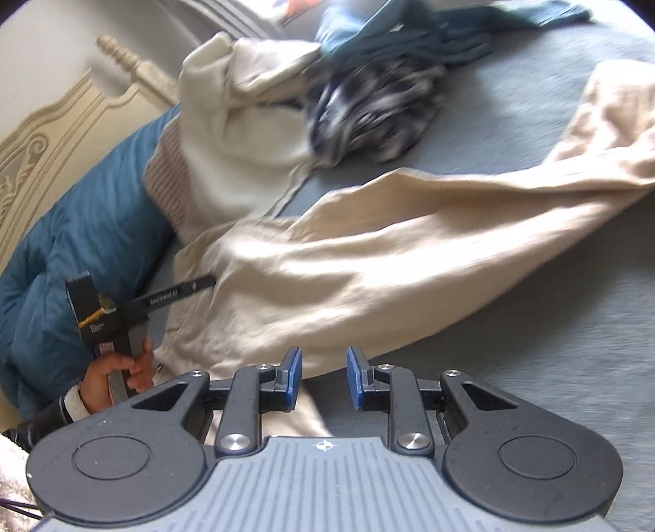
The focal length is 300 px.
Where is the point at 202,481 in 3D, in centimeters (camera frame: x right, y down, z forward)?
(-2.3, 3.7, 4.4)

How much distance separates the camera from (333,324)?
22.1 centimetres

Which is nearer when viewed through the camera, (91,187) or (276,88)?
(276,88)

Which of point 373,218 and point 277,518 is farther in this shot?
point 373,218

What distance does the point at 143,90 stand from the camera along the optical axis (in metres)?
1.011

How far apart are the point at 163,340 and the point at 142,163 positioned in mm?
486

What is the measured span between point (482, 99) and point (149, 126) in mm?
916

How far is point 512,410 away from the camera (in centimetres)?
6.1

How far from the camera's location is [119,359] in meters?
0.273

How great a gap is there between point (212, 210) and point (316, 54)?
33.7 centimetres

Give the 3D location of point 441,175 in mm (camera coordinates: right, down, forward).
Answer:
(115, -104, 272)

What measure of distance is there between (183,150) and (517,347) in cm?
58.9

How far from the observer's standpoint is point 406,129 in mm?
306

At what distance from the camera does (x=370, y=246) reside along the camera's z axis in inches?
9.93

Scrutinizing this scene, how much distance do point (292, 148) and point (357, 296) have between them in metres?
0.318

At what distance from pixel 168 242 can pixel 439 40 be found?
71.0 cm

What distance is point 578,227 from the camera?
140 millimetres

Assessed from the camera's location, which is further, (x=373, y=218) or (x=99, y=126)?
(x=99, y=126)

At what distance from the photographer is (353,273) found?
9.23 inches

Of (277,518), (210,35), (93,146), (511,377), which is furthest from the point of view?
(210,35)

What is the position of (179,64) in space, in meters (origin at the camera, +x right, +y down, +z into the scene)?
(-0.749, -1.116, 1.139)

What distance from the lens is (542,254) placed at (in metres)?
0.154

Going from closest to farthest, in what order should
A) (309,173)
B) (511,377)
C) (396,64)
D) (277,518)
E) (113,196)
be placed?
(277,518) < (511,377) < (396,64) < (309,173) < (113,196)
